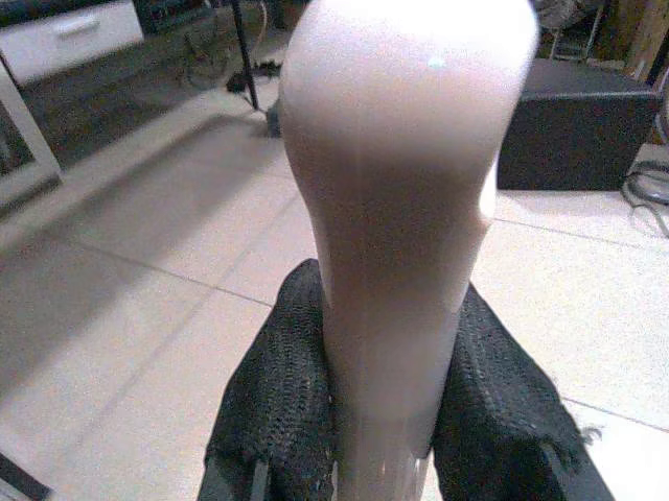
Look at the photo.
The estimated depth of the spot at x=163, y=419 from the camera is 30.5 inches.
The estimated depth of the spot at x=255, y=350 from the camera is 2.7 inches.
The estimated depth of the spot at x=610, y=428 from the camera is 28.3 inches.
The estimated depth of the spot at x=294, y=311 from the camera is 2.8 inches.
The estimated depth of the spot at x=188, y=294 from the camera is 39.1 inches.
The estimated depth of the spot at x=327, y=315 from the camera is 2.4 inches.
